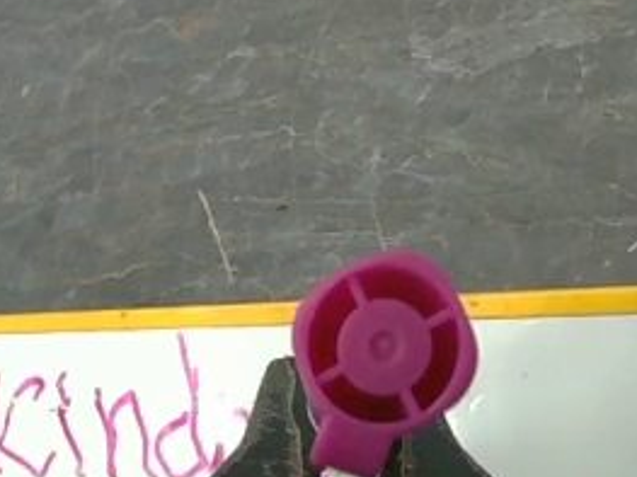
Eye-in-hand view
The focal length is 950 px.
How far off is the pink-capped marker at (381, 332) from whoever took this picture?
0.092 meters
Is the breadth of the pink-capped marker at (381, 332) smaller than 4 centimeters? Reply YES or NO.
YES
